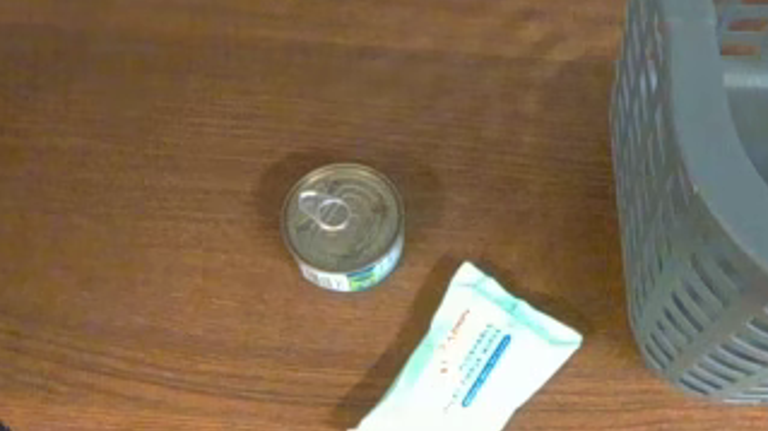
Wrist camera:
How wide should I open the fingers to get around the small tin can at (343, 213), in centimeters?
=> around 7.4 centimeters
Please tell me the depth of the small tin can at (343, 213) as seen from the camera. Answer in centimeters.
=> around 48.5 centimeters
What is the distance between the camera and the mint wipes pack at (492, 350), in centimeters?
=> around 45.0 centimeters
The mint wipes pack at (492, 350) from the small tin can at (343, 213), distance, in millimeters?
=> around 124 millimeters
